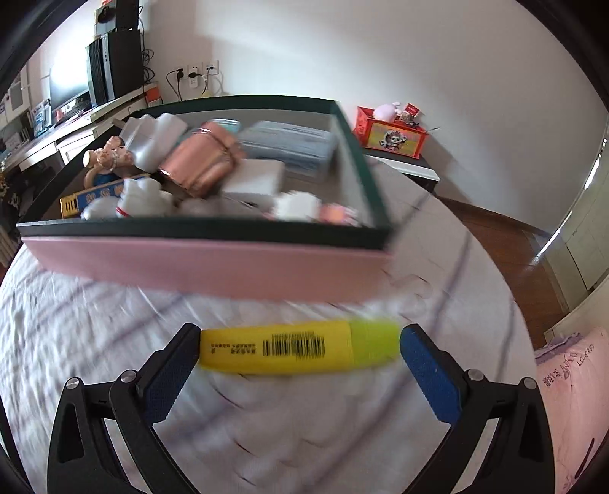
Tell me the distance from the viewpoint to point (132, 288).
5.0 inches
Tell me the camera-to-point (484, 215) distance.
58.4 inches
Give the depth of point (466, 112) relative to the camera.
35.9 inches
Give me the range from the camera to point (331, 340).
4.2 inches
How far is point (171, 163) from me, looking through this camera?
5.5 inches
